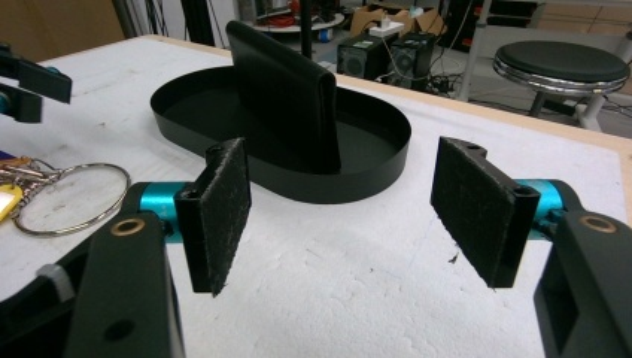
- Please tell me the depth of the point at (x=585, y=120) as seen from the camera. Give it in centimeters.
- The camera is 154.2 centimeters from the point at (x=585, y=120).
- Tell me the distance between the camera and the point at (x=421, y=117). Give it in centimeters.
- 37.7 centimeters, roughly.
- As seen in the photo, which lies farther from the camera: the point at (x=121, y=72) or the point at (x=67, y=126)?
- The more distant is the point at (x=121, y=72).
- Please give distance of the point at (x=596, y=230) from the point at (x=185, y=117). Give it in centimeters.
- Close to 39.1 centimeters.
